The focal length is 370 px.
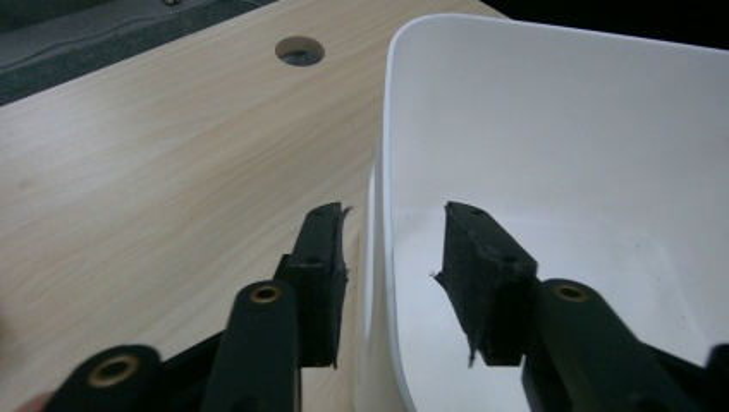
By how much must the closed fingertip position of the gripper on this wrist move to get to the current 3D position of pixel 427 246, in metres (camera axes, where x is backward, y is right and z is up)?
(-0.149, 0.034, -0.021)

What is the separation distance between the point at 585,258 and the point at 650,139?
0.090 metres

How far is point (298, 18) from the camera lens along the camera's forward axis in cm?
41.4

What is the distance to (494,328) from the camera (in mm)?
75

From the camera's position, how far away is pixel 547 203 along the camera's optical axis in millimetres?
278

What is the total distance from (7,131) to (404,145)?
0.305 metres

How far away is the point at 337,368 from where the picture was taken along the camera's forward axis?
221 millimetres

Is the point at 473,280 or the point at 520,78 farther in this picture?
the point at 520,78

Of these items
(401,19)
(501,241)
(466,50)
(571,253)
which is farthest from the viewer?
(401,19)

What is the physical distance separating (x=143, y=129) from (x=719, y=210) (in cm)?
42.0

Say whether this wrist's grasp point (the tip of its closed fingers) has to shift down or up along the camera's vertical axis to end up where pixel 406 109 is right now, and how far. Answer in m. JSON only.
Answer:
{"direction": "up", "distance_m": 0.065}

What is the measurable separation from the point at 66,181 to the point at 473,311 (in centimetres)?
30.7

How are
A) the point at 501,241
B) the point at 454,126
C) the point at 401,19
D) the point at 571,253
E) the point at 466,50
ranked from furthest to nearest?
the point at 401,19, the point at 571,253, the point at 454,126, the point at 466,50, the point at 501,241

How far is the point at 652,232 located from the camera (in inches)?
10.84

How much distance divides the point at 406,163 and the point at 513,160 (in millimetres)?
76

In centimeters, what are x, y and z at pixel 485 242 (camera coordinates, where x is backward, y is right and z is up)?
(-8.0, 2.6, -0.8)

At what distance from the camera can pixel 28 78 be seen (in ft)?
3.939

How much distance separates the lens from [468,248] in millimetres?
85

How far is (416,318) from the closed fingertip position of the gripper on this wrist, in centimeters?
14.0

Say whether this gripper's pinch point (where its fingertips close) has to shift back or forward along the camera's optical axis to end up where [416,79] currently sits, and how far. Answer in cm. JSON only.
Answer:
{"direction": "forward", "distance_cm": 9.6}

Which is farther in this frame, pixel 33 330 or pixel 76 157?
pixel 76 157

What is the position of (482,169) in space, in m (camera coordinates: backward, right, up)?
(-0.263, 0.083, 0.026)

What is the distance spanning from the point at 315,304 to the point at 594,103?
231 mm

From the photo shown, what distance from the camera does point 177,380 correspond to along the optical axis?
6.0 cm

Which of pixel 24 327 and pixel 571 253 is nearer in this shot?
pixel 24 327

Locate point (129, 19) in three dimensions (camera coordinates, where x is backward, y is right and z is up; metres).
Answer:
(-1.433, -0.910, 0.725)

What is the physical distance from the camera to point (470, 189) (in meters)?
0.273
